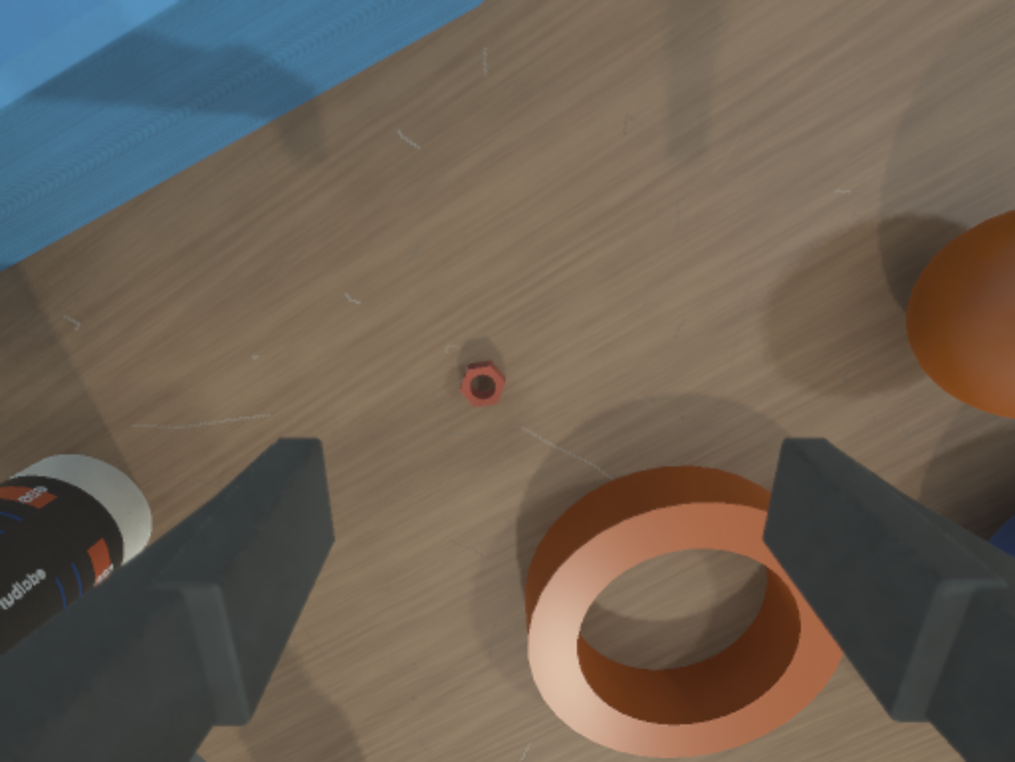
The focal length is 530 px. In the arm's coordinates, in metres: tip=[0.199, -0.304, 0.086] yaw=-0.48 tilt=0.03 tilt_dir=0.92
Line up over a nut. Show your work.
Nut: pixel (486, 395)
Where the gripper would land: (532, 384)
Offset right in the picture ≈ -0.014 m
Offset up in the picture ≈ -0.003 m
Picture right, in the arm's axes = (cos(yaw), sin(yaw)) = (cos(-0.48), sin(-0.48)) = (0.887, -0.462)
Picture up, in the arm's axes = (-sin(yaw), cos(yaw)) = (0.462, 0.887)
Move = offset right · picture right + offset up · picture up = -0.014 · (0.887, -0.462) + (-0.003) · (0.462, 0.887) = (-0.014, 0.004) m
New position = tip + move = (0.199, -0.304) + (-0.014, 0.004) = (0.185, -0.300) m
Distance to move = √((-0.014)² + 0.004²) = 0.015 m
Lined up before the move (within 0.02 m)? 0.015 < 0.02, so yes
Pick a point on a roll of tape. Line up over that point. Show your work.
Roll of tape: pixel (680, 695)
Where the gripper would land: (532, 384)
Offset right in the picture ≈ 0.058 m
Offset up in the picture ≈ -0.123 m
Picture right, in the arm's axes = (cos(yaw), sin(yaw)) = (cos(-0.48), sin(-0.48)) = (0.887, -0.462)
Picture up, in the arm's axes = (-sin(yaw), cos(yaw)) = (0.462, 0.887)
Move = offset right · picture right + offset up · picture up = 0.058 · (0.887, -0.462) + (-0.123) · (0.462, 0.887) = (-0.005, -0.136) m
New position = tip + move = (0.199, -0.304) + (-0.005, -0.136) = (0.194, -0.440) m
Distance to move = √((-0.005)² + (-0.136)²) = 0.136 m
Lined up before the move (within 0.02 m)? 0.136 ≥ 0.02, so no
